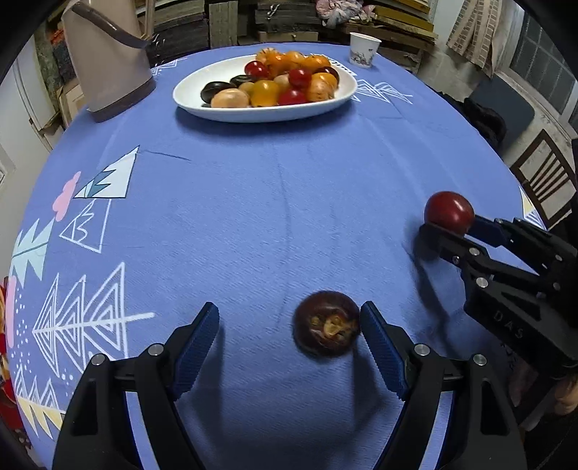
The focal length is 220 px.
Depth of the spot at (313, 210) from the viewer? Round it.
7 inches

Work out which of the spot at (296, 264) and the spot at (226, 390) is closer to the camera.
the spot at (226, 390)

What distance is the spot at (361, 287) from the camera at? Round it.
6 inches

